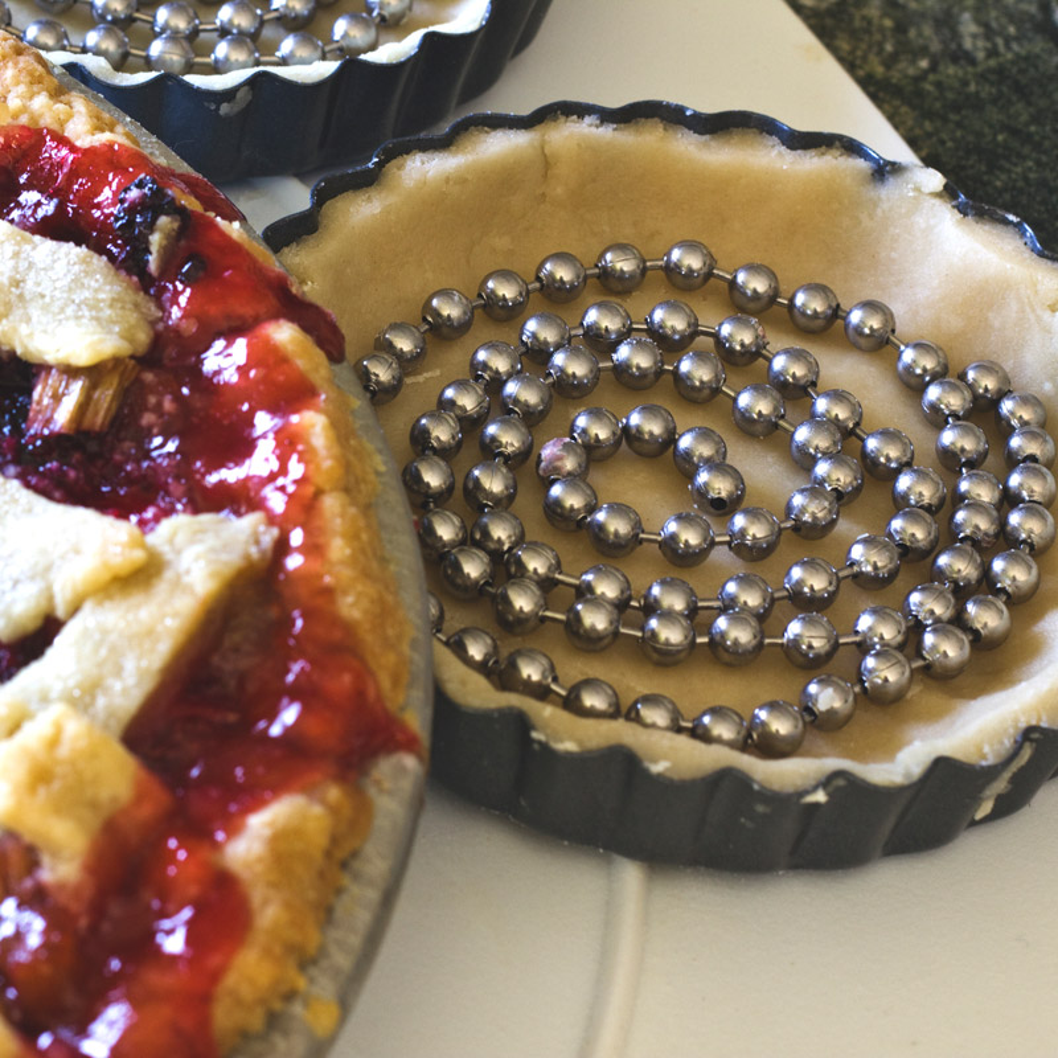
Camera distance of the pie weight chain located at (717,489)? (Unit: millimetres)
Answer:
Around 261 millimetres.
Camera distance of the point at (251,433)? (Unit: millimetres)
Answer:
Around 219 millimetres.
Camera distance of the point at (97,545)? (Unit: millimetres)
Answer:
Around 209 millimetres.
Camera distance of the point at (130,216)? (Unit: millimetres)
Answer:
Around 228 millimetres.
Camera distance of the point at (628,864)? (Unit: millimetres)
Answer:
Around 240 millimetres.
How far apart, point to point, are the point at (97,545) and the pie weight chain located at (717,489)? (Unit: millimetres)
Answer:
approx 87 millimetres
